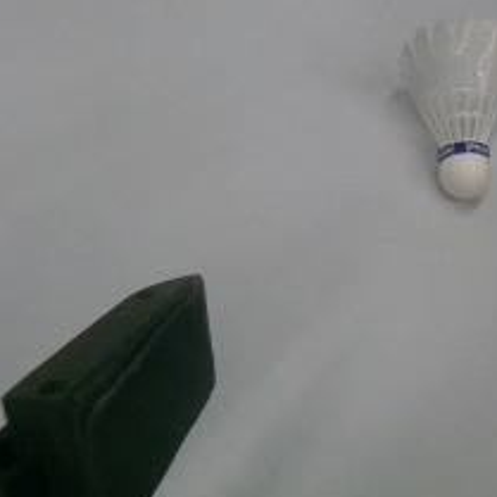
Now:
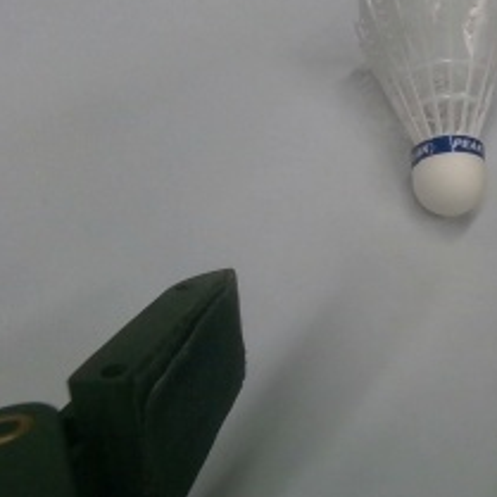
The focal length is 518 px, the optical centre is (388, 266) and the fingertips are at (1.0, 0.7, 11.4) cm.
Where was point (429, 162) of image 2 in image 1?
[450, 160]
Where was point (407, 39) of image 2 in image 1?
[438, 73]
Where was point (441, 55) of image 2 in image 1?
[461, 85]
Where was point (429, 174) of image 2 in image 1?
[450, 168]
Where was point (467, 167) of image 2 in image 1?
[477, 164]
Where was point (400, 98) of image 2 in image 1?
[431, 114]
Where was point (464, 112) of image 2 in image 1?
[477, 125]
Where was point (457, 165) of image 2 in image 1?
[470, 162]
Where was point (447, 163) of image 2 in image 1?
[463, 160]
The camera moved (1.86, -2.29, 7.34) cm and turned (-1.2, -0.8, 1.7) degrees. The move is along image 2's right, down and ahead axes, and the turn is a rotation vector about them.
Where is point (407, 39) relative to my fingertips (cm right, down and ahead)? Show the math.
In image 1: (438, 73)
Lens distortion: small
Without the rotation = (438, 73) rotated by (1.2, 0.8, -1.7) degrees = (440, 59)
Parallax in x = 440 − 407 = 33 px
Pixels from centre = 440 − 388 = 52 px
Depth = (focal length × move right − pixels from centre × move ahead) / parallax = (518 × 1.86 − 52 × 7.34) / 33 = (963.48 − 381.68) / 33 = 581.8 / 33 = 17.6 cm
Right of the camera = (x − centre x) × depth / focal length = (407 − 388) × 17.6 / 518 = 0.6 cm
Down from the camera = (y − centre y) × depth / focal length = (39 − 266) × 17.6 / 518 = -7.7 cm
From the fingertips = (right, down, depth) − fingertips = (0.6, -7.7, 17.6) − (1.0, 0.7, 11.4) = (-0.4, -8.4, 6.2) cm
Would closing now pinch that exact spot? no
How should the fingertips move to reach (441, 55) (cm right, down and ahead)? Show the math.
In image 1: (461, 85)
Lens distortion: small, but there's too little parallax to triangulate reliably
Depth by eye ≈ 17.4 cm
Right of the camera = (x − centre x) × depth / focal length = (441 − 388) × 17.4 / 518 = 1.8 cm
Down from the camera = (y − centre y) × depth / focal length = (55 − 266) × 17.4 / 518 = -7.1 cm
From the fingertips = (right, down, depth) − fingertips = (1.8, -7.1, 17.4) − (1.0, 0.7, 11.4) = (0.8, -7.8, 6.0) cm
Would closing now pinch that exact spot? no
